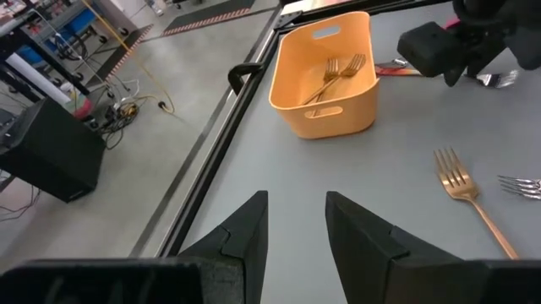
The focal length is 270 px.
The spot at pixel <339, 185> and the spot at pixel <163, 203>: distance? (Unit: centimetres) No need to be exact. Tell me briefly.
Straight line: 156 cm.
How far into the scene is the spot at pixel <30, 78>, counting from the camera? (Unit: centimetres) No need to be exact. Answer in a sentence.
It's roughly 271 cm from the lens.
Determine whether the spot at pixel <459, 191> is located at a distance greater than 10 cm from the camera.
Yes.
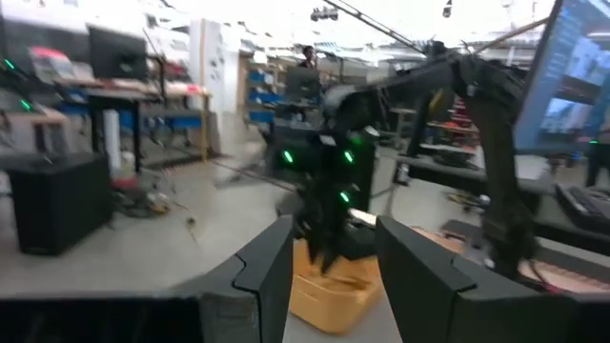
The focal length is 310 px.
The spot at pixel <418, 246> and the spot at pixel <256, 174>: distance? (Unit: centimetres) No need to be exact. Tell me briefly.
Straight line: 447 cm.
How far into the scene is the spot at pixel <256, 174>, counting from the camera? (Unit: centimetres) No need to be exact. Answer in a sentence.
It's roughly 448 cm from the lens.
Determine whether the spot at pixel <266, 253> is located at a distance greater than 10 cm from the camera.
No.
